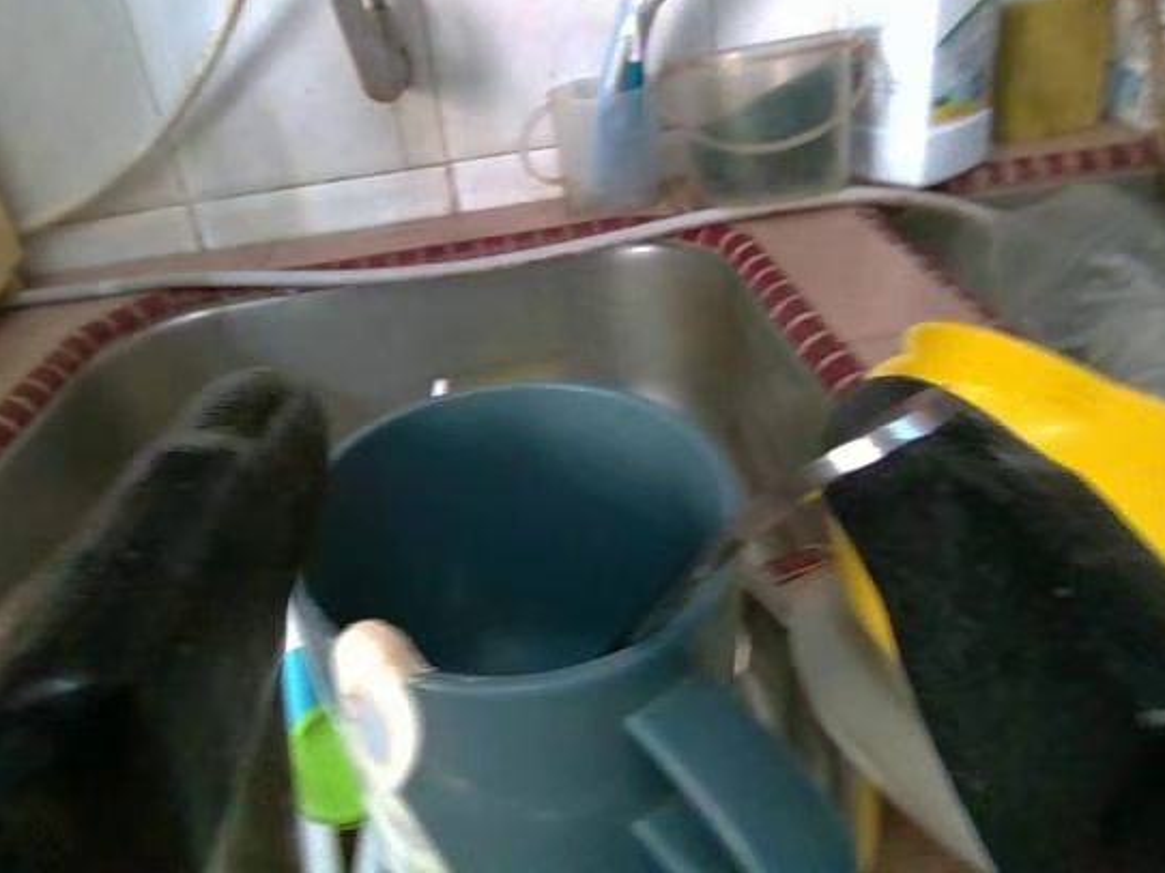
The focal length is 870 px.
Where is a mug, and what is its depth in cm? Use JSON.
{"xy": [452, 723], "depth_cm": 12.5}
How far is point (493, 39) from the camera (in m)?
0.57
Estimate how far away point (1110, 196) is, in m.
0.52
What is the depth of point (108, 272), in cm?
61.6
